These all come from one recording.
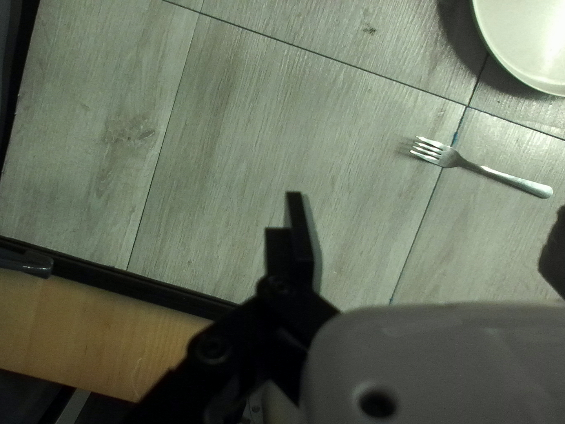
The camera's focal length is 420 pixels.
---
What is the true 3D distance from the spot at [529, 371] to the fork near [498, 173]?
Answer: roughly 47.4 cm
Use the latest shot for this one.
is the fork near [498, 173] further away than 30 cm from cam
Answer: yep
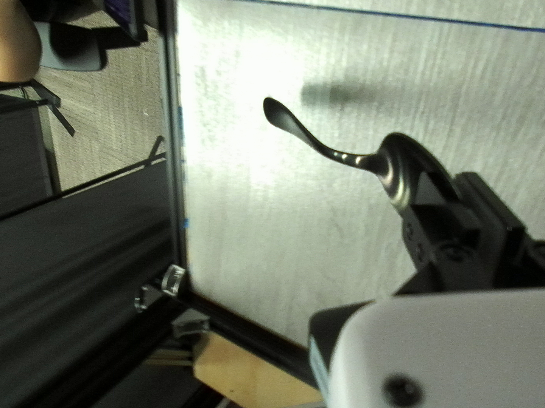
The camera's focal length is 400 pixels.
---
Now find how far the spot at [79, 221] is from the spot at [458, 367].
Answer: roughly 138.0 cm
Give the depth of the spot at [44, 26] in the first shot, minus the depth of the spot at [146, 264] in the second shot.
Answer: -74.5 cm
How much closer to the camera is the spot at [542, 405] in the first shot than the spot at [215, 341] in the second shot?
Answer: 43.3 cm
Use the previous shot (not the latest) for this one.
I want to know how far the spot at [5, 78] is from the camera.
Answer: roughly 43.1 cm
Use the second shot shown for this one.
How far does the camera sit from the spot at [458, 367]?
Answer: roughly 7.0 cm
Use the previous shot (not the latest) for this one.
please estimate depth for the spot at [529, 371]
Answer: roughly 7.1 cm
